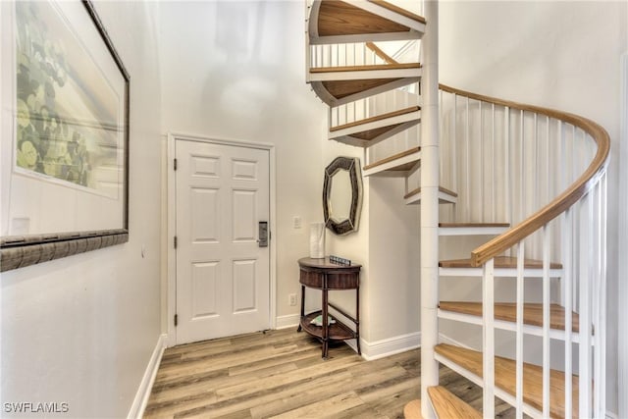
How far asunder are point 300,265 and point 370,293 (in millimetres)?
709

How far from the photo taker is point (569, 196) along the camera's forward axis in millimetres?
1023

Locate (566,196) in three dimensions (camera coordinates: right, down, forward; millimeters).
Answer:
(1008, -51, 1026)

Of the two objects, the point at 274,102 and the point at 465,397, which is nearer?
the point at 465,397

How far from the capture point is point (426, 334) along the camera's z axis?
1.55 meters

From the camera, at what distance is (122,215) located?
133 centimetres

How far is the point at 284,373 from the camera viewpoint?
2029mm

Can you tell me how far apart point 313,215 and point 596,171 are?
232 cm

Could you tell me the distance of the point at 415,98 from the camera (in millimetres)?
2447

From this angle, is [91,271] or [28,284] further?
[91,271]

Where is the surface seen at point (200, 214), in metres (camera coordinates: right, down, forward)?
(-1.13, 0.05, 2.57)

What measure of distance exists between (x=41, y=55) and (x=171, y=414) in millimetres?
1940

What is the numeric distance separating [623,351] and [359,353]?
5.36 feet

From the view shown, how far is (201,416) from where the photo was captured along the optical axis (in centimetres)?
159

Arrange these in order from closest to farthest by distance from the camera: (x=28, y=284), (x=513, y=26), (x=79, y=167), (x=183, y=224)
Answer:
(x=28, y=284), (x=79, y=167), (x=513, y=26), (x=183, y=224)

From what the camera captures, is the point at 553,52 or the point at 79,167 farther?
the point at 553,52

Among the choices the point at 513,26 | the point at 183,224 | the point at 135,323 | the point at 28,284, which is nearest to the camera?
the point at 28,284

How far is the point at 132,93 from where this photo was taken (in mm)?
1591

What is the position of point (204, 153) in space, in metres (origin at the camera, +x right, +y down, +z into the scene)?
(-1.10, -0.56, 2.59)

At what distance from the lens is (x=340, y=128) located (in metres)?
1.88

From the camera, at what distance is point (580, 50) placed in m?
1.56

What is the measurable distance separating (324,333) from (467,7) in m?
3.11

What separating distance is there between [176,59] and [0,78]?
246 cm
